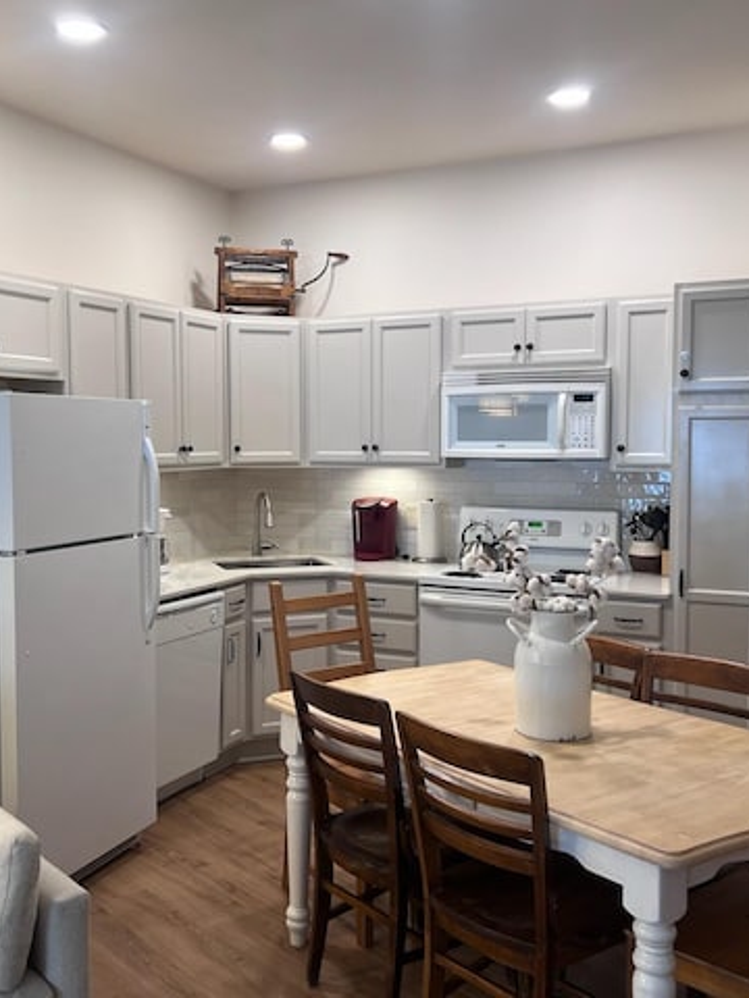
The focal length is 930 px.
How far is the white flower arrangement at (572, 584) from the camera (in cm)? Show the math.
Edges: (510, 572), (615, 571)
Actual size ≈ 26.2 cm
Apparent size = √((615 − 510)² + (572 − 571)²) = 105 px
Depth = focal length × actual size ÷ apparent size = 930 × 26.2 ÷ 105 = 232.1 cm
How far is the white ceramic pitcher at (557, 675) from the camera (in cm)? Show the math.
Edges: (551, 610), (551, 742)
Actual size ≈ 32.6 cm
Apparent size = 742 − 610 = 132 px
Depth = focal length × actual size ÷ apparent size = 930 × 32.6 ÷ 132 = 229.7 cm
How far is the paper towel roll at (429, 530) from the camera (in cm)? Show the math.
Edges: (428, 498), (430, 562)
Actual size ≈ 32.9 cm
Apparent size = √((430 − 428)² + (562 − 498)²) = 64 px
Depth = focal length × actual size ÷ apparent size = 930 × 32.9 ÷ 64 = 478.1 cm
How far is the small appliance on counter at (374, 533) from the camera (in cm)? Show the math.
Edges: (374, 496), (374, 561)
Actual size ≈ 33.6 cm
Apparent size = 561 − 496 = 65 px
Depth = focal length × actual size ÷ apparent size = 930 × 33.6 ÷ 65 = 480.7 cm
